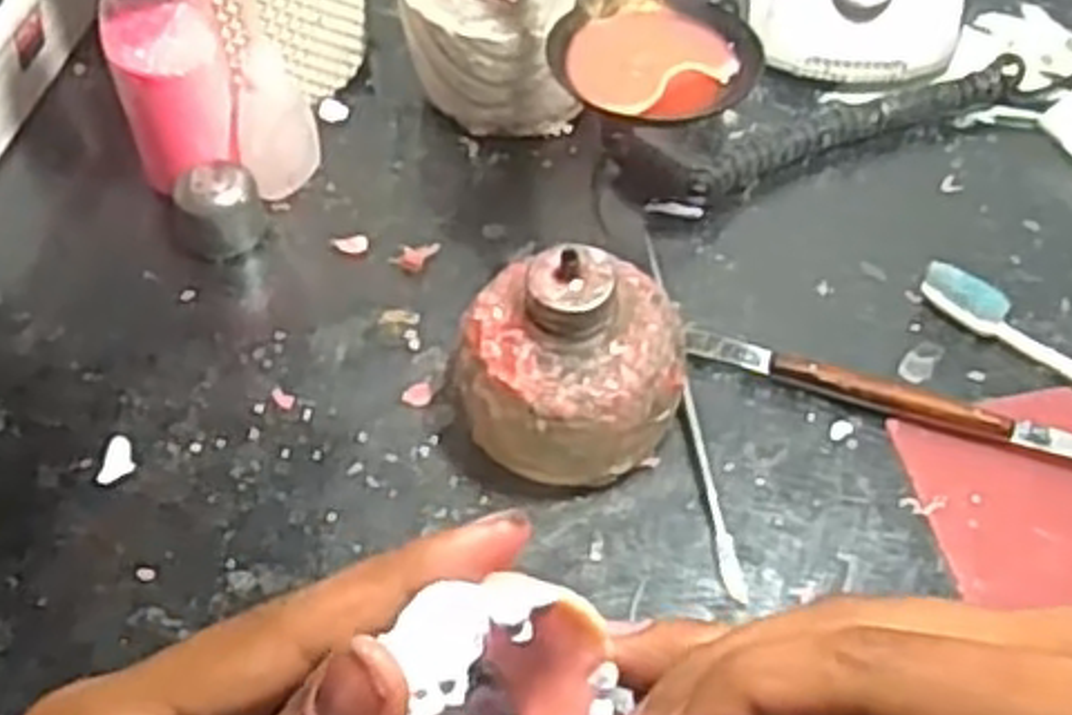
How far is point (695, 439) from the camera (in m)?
0.451
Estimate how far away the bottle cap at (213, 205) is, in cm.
48.3
